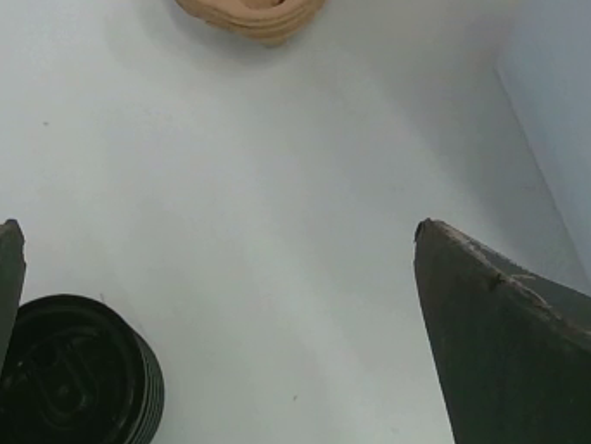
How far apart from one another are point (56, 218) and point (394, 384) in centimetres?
23.3

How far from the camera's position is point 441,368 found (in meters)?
0.139

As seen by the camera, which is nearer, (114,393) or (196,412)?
(114,393)

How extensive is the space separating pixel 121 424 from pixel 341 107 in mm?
243

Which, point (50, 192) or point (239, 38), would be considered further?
point (239, 38)

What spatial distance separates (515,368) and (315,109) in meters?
0.359

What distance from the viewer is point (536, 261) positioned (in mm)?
412

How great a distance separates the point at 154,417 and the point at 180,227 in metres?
0.119

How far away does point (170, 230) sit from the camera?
42.5 cm

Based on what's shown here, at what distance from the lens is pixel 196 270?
0.416m

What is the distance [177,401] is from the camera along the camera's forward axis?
39.0 cm

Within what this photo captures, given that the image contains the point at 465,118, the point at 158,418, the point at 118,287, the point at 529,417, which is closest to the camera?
the point at 529,417

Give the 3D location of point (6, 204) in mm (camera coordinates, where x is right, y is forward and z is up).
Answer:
(-194, 436, 11)

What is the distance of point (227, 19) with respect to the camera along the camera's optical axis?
0.415 m

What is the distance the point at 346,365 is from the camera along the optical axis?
395 millimetres

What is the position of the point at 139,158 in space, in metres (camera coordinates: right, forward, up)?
(-0.105, 0.444, 0.043)

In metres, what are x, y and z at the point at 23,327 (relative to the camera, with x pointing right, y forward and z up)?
(-0.136, 0.330, -0.053)

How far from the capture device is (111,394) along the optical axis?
0.332 m

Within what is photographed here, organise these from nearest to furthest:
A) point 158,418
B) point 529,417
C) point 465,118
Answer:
point 529,417 < point 158,418 < point 465,118

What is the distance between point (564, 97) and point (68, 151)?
0.308 m

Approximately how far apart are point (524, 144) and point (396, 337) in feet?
0.487

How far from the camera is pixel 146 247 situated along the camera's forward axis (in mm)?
422

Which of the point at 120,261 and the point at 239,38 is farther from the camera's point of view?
the point at 239,38
